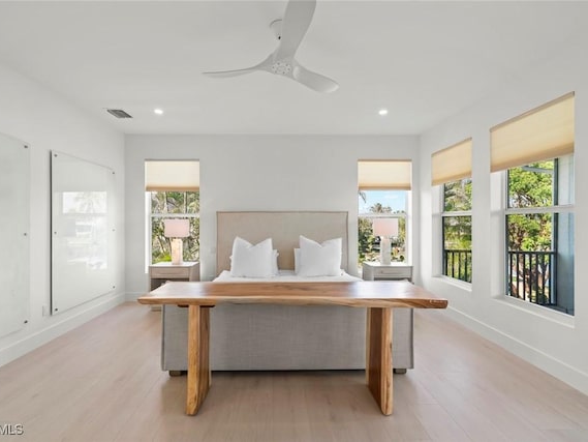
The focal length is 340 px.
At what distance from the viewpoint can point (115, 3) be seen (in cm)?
209

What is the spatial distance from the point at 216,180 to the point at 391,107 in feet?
8.79

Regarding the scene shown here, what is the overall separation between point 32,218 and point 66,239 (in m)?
0.52

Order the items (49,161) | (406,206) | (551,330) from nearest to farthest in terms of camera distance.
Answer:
(551,330) → (49,161) → (406,206)

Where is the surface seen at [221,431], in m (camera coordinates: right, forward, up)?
(-0.42, 1.95, -1.21)

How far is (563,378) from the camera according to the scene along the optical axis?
264 centimetres

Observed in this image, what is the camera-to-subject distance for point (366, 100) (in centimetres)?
382

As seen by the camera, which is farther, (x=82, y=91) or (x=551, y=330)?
(x=82, y=91)

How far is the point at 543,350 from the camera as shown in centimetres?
287

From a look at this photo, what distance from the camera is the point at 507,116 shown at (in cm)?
335

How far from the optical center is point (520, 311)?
3.14 meters

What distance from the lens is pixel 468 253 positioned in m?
4.41

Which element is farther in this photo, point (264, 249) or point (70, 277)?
point (264, 249)

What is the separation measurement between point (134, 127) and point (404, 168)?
13.4 feet

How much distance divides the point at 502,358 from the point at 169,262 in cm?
428

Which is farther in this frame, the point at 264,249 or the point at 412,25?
the point at 264,249

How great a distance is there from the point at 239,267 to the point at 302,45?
2.76 meters

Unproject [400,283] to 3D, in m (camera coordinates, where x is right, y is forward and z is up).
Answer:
(0.82, 2.65, -0.48)

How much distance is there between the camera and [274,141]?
17.1ft

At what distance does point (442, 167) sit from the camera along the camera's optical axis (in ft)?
15.3

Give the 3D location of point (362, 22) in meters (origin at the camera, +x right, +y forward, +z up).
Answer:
(0.46, 2.33, 1.35)

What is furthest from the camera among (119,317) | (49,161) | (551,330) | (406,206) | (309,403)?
(406,206)

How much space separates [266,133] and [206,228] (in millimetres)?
1703
